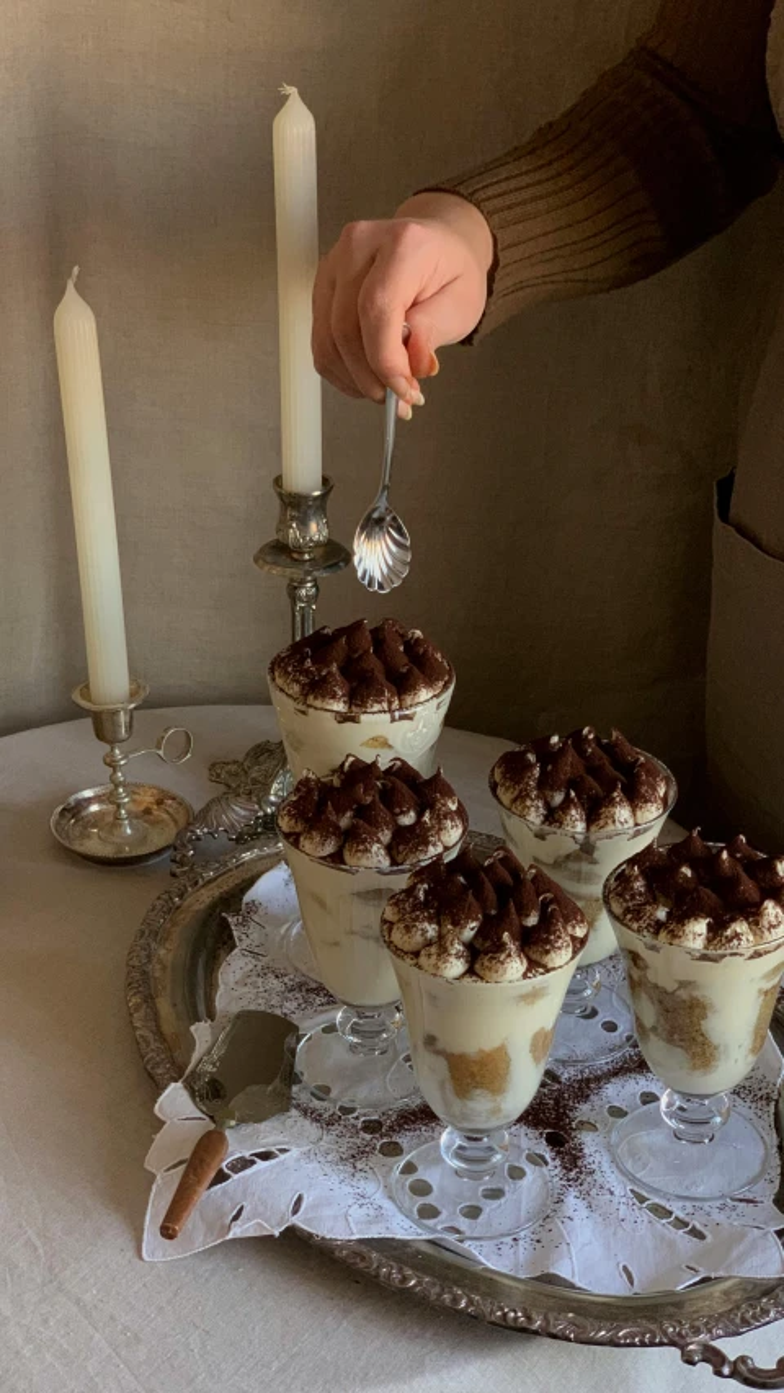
Q1. Order the tiramisu dessert glass @ 481,1034 and the silver spoon by distance to the camera: which is closest?
A1. Should be the tiramisu dessert glass.

Q2. Checking: how far is the footed dessert glass @ 585,885 from my camera right now in millimeters? No need to be exact.
A2. It's about 827 millimeters away.

Q3. How far off is the silver candlestick holder @ 267,756 from whoever took this picture in millimeters? No need to be exact.
A3. Its depth is about 993 millimeters.

